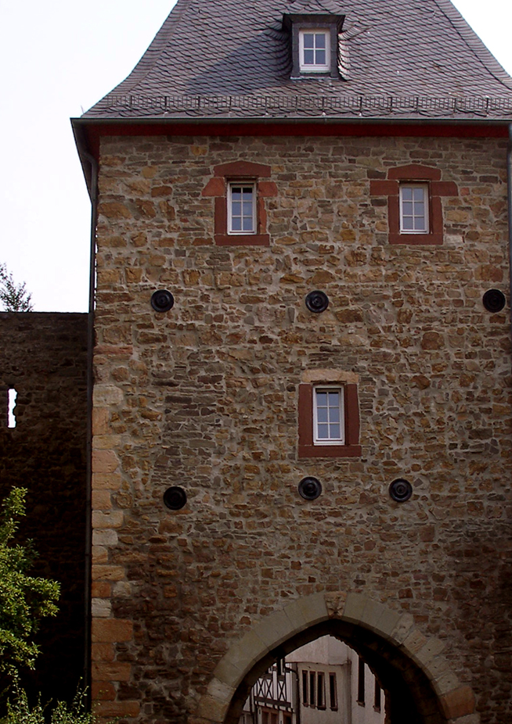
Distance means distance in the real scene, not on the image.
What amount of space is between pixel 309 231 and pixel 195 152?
1.48m

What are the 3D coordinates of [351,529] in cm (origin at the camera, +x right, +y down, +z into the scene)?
(98, 173, 1348)

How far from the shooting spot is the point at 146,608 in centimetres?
1330

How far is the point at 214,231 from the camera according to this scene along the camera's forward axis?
1402cm

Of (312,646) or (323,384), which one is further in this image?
(312,646)

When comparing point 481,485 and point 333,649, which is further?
point 333,649

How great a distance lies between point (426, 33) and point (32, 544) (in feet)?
25.1

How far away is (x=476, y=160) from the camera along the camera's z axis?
14.2 m

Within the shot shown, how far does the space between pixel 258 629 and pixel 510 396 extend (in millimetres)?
3598

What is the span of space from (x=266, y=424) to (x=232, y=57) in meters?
4.34

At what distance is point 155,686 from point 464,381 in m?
4.48

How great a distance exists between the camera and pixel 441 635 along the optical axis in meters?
13.3

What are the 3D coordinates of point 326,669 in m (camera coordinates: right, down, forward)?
(1.59, 6.99, 29.56)

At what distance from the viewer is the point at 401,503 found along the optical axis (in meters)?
13.5

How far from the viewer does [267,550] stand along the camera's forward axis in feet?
44.1

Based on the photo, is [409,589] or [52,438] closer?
[409,589]

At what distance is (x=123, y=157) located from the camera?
14.2 m

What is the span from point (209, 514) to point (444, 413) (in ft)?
8.76

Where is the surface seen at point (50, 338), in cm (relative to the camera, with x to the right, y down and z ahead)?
(-252, -29, 1630)

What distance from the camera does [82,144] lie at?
47.7 ft

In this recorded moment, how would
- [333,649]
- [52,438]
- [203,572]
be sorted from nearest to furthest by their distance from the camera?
[203,572]
[52,438]
[333,649]

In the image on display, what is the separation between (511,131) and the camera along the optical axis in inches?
555

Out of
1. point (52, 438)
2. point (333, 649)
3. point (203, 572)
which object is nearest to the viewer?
point (203, 572)
